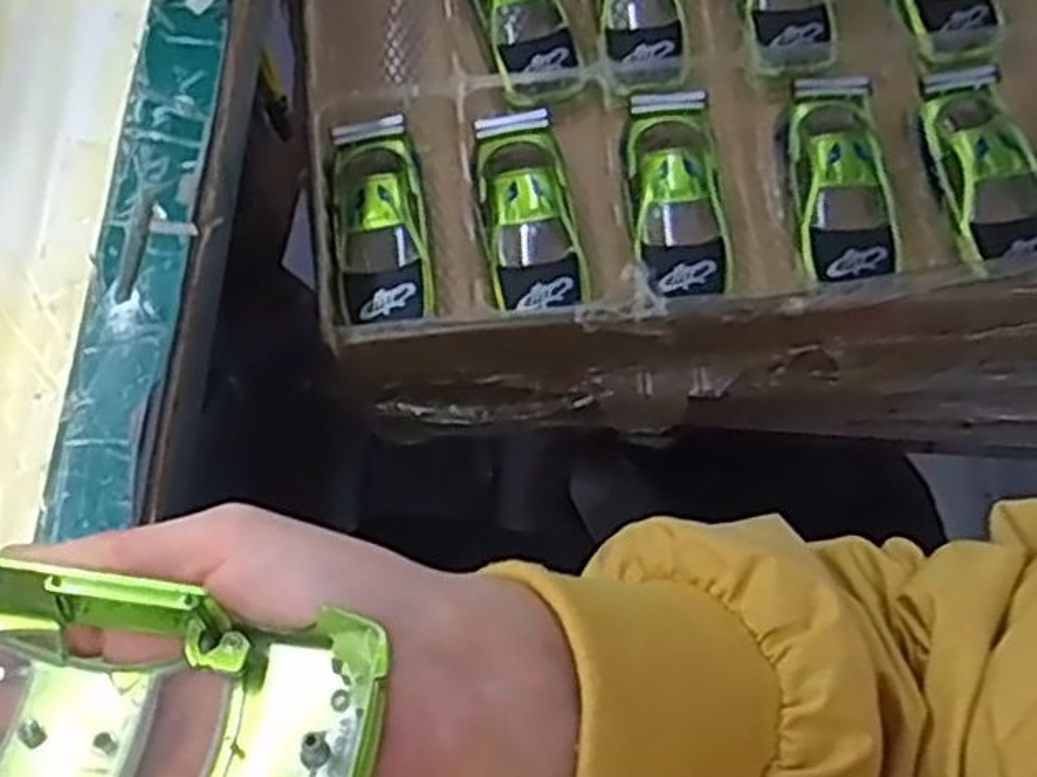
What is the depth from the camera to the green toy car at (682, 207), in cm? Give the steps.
Opposite edges: (658, 94), (690, 297)
Actual size across the line of sight ≈ 11.4 cm
Size in the image = √((690 − 658)² + (297 − 94)²) = 206 px
Focal length ≈ 1070 px
Distance = focal length × actual size / size in the image = 1070 × 11.4 / 206 = 59.2 cm
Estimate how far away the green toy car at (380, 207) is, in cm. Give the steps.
Opposite edges: (368, 122), (389, 322)
Actual size across the line of sight ≈ 11.1 cm
Size in the image = √((389 − 368)² + (322 − 122)²) = 201 px
Distance = focal length × actual size / size in the image = 1070 × 11.1 / 201 = 59.1 cm
